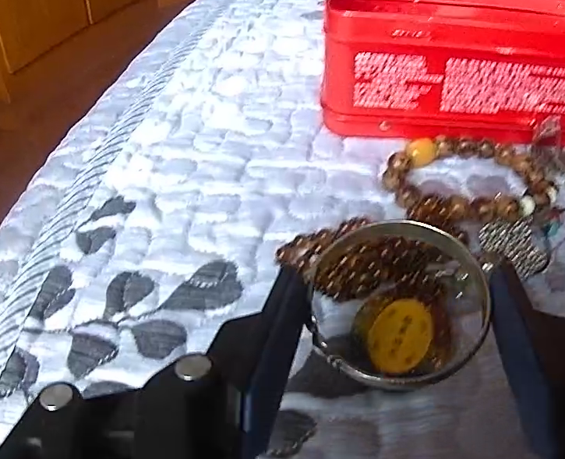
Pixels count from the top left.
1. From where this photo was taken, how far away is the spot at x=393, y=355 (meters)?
0.149 metres
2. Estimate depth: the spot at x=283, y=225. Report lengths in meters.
0.201 metres
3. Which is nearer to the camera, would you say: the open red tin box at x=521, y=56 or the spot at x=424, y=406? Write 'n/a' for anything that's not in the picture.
the spot at x=424, y=406
